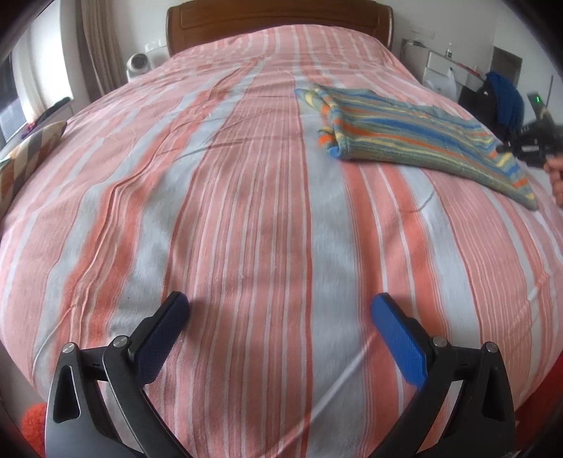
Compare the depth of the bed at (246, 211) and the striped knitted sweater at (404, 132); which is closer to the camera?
The bed.
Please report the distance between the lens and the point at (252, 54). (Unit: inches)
Around 31.9 in.
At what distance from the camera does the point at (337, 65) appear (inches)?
Around 22.7 in.
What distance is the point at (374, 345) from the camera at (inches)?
Around 3.4 in.
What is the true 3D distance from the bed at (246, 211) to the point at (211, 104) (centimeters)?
Around 22.1 cm.
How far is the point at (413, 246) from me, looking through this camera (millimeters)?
Around 114 mm.
